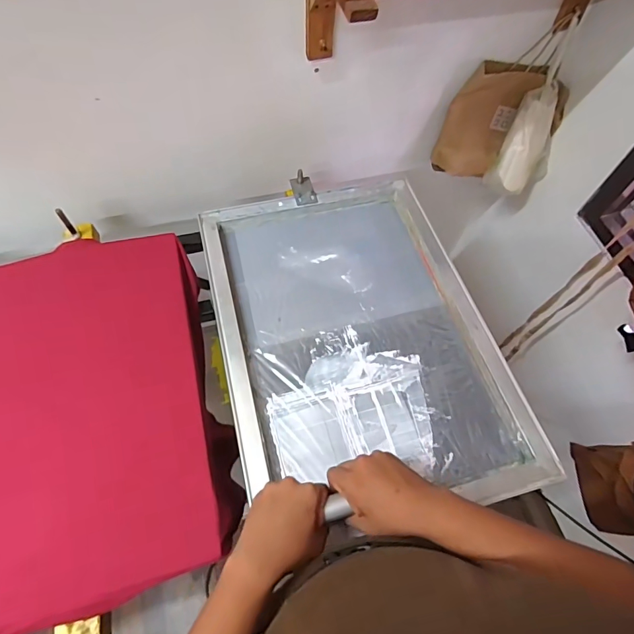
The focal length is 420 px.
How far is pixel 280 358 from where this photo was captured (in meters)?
0.72

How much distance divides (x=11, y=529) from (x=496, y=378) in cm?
73.2

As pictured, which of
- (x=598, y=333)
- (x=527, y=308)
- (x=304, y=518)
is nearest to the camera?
(x=304, y=518)

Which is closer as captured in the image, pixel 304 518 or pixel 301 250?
pixel 304 518

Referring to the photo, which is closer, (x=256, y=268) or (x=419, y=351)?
(x=419, y=351)

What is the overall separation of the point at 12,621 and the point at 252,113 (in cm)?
95.0

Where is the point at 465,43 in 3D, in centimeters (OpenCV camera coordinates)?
(31.5, -58.2, 88.2)

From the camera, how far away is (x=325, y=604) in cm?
34.2

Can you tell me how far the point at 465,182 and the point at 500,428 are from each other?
68.5 centimetres

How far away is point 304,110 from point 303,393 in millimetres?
628

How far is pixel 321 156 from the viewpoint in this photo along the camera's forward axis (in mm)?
1031

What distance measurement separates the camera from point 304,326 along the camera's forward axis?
2.487ft

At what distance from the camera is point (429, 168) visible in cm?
109.3

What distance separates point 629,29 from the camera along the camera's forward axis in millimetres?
805

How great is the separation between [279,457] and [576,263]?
2.962 ft

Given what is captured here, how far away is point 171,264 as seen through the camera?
0.82 metres

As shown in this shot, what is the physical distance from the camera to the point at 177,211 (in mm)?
1065

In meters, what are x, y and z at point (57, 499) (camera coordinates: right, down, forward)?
(-0.357, 0.251, 0.571)

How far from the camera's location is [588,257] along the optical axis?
1.01 m

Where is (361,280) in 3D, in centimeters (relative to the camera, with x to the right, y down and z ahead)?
(8.7, -7.2, 81.0)

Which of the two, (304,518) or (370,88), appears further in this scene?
(370,88)

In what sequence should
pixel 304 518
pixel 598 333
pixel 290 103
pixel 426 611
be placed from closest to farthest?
pixel 426 611
pixel 304 518
pixel 290 103
pixel 598 333

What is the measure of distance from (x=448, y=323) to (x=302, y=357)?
0.28 metres
